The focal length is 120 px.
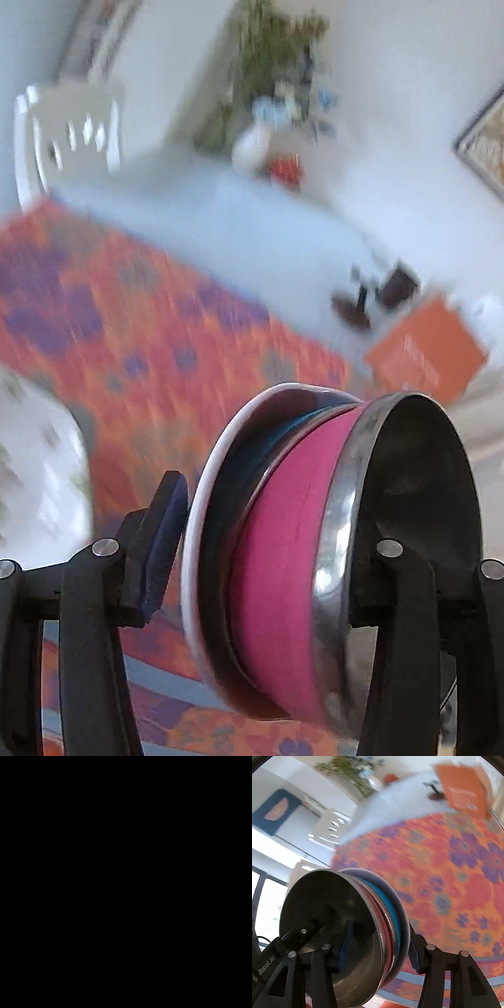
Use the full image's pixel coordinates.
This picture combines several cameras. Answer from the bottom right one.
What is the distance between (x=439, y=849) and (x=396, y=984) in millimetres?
327

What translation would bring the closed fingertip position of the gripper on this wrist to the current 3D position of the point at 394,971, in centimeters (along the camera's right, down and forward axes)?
(1.7, 2.7, -4.4)

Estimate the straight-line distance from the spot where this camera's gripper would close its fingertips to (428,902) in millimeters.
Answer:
148

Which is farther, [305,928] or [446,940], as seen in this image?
[446,940]

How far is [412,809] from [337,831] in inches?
19.47

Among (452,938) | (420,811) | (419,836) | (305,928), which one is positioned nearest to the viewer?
(305,928)

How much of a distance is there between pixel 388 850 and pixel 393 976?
328 millimetres

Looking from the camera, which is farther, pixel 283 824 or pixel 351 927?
pixel 283 824

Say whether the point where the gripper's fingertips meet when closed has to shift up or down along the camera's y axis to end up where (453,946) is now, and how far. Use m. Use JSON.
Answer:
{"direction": "down", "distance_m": 0.064}

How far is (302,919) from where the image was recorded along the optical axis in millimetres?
106

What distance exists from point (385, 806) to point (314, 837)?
0.411m

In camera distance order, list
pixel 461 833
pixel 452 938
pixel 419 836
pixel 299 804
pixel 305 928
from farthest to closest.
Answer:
pixel 299 804
pixel 419 836
pixel 461 833
pixel 452 938
pixel 305 928

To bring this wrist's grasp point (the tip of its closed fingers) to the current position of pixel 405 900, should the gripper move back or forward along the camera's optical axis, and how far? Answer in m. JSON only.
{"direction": "forward", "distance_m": 0.135}

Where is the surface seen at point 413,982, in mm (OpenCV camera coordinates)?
(73, 196, 167)

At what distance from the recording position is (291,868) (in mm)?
1184

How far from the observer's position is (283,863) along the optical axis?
1.055 metres

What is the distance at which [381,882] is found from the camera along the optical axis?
10.3 centimetres

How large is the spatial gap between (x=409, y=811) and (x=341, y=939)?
18.57 inches

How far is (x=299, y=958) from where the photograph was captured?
56 mm

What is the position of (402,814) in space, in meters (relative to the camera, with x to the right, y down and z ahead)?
(0.094, -0.263, 0.407)

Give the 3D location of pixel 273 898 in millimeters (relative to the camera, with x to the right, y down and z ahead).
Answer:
(-1379, 171, 1130)

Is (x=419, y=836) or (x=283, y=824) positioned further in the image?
(x=283, y=824)

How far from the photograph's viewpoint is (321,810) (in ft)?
2.486

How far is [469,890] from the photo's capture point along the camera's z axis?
186 mm

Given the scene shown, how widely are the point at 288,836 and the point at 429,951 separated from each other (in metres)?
1.149

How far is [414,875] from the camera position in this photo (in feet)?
0.891

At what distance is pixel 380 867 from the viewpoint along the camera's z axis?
0.342m
